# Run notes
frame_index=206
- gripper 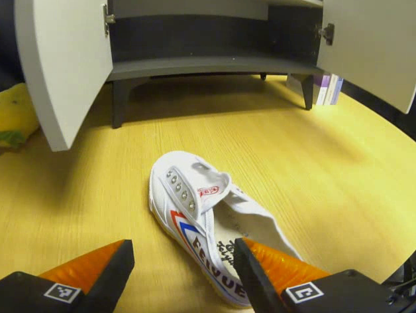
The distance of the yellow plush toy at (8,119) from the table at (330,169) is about 61 centimetres.
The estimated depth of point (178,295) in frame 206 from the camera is 17 centimetres.
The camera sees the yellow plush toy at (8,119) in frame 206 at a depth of 27 centimetres.
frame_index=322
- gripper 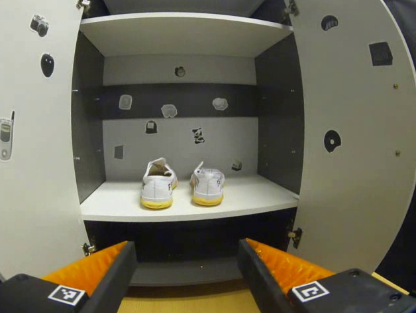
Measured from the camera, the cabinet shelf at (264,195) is 47 centimetres away.
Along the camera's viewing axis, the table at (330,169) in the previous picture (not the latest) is 33 centimetres out.
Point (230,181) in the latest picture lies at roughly 60 centimetres from the camera.
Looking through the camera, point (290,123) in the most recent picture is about 48 centimetres away.
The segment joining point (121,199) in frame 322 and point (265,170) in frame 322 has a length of 42 centimetres.
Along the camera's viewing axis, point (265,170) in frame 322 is 63 centimetres out.
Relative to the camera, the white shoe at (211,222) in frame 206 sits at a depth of 19 centimetres.
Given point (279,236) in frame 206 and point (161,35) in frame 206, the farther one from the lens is point (161,35) in frame 206.
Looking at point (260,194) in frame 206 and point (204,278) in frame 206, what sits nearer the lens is point (204,278) in frame 206.
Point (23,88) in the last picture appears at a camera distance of 17 centimetres.
